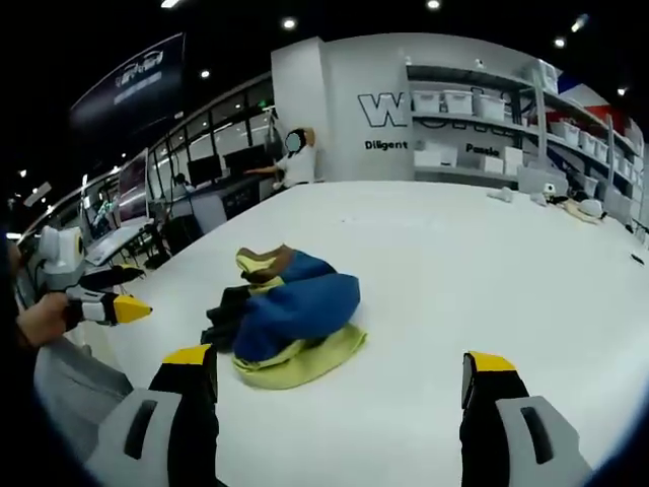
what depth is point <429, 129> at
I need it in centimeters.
212.3 centimeters, roughly.
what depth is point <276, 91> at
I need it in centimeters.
214.5 centimeters, roughly.
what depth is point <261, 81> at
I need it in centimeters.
263.4 centimeters, roughly.
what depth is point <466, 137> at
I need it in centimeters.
200.3 centimeters, roughly.
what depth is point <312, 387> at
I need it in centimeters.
19.1 centimeters, roughly.
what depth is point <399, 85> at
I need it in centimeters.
195.6 centimeters, roughly.
